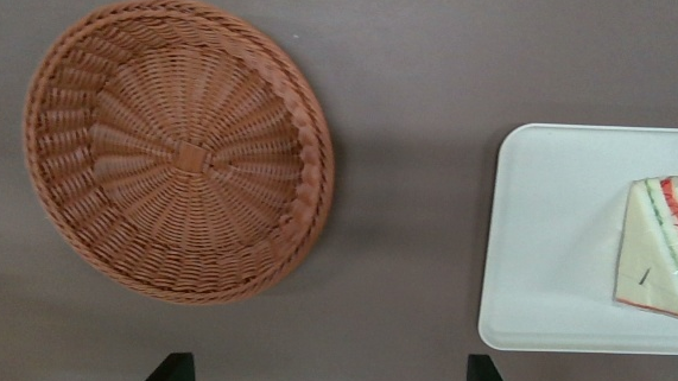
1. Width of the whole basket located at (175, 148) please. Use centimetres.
I'd say 28.8cm.
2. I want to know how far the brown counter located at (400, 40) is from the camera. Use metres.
The camera is 0.445m from the brown counter located at (400, 40).
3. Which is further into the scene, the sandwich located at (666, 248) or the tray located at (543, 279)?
The tray sits farther back.
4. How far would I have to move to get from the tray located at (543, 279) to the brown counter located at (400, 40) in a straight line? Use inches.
Roughly 11.9in.
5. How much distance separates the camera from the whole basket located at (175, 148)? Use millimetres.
About 468mm from the camera.
